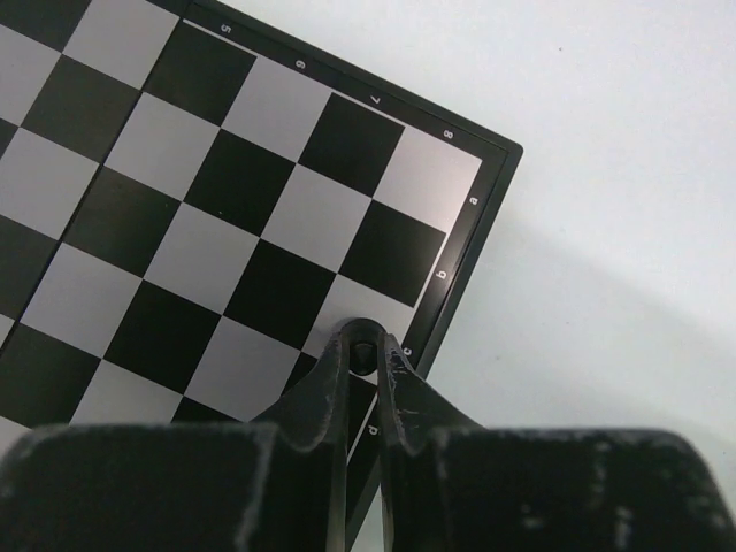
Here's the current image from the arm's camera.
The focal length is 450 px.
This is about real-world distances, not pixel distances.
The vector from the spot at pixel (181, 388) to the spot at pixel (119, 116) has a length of 4 in.
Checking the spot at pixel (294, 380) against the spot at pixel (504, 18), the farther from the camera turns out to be the spot at pixel (504, 18).
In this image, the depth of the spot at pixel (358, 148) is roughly 7 in.
